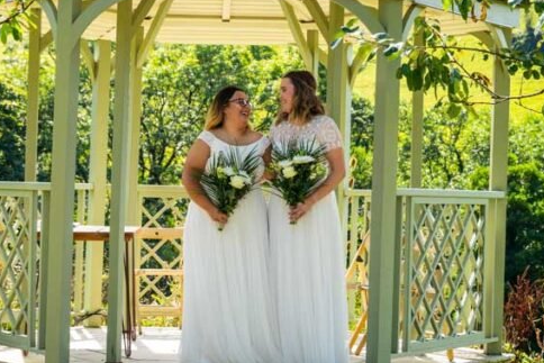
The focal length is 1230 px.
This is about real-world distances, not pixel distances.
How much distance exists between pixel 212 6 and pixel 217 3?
0.48 feet

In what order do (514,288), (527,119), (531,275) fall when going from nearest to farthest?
(514,288), (531,275), (527,119)

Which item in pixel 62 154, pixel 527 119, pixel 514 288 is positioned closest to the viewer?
pixel 62 154

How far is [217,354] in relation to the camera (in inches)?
327

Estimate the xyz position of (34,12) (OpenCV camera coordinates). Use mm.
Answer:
(-1839, -1305, 9410)

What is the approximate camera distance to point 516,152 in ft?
90.5

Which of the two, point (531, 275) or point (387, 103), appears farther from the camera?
point (531, 275)

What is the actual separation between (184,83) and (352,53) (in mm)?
9776

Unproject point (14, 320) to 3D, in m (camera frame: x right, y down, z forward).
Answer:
(-1.86, 1.01, 8.80)

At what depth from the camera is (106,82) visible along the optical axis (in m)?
11.5

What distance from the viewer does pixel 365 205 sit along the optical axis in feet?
37.2

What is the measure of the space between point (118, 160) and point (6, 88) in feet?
80.4

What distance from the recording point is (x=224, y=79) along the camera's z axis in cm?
2090

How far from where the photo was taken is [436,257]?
29.8ft

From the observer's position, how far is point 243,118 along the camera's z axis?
8.41 metres

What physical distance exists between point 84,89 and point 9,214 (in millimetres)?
21166

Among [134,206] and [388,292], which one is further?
[134,206]

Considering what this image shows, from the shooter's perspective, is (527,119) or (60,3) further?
(527,119)

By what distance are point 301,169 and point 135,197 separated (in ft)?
11.6

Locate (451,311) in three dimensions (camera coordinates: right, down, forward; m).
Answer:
(1.34, 0.98, 9.27)

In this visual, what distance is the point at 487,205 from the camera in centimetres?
962

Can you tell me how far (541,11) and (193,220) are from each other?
10.5ft

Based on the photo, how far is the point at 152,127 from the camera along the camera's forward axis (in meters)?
20.8
